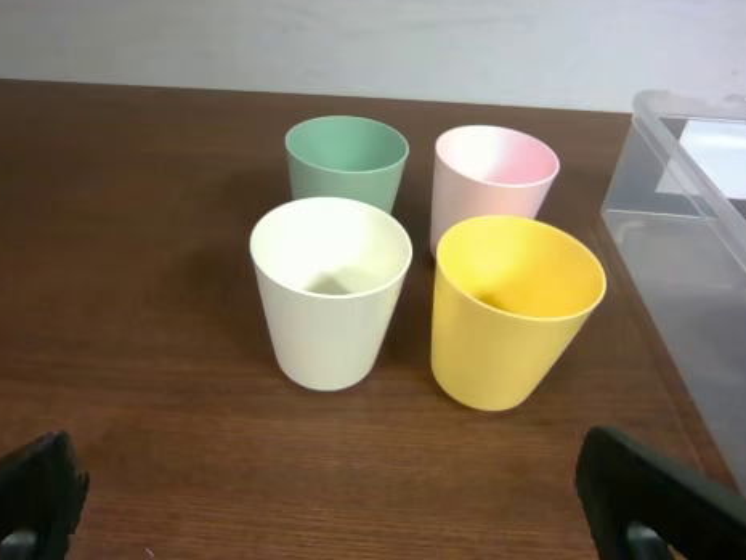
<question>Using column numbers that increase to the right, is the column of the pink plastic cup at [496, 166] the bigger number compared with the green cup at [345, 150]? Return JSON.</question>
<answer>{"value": "yes"}</answer>
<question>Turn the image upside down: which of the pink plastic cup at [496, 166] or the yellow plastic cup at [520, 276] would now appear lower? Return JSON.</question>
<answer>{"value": "the pink plastic cup"}</answer>
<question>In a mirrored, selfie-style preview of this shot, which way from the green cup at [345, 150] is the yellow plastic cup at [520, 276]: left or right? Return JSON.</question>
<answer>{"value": "left"}</answer>
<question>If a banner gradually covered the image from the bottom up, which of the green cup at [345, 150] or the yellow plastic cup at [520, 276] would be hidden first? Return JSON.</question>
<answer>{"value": "the yellow plastic cup"}</answer>
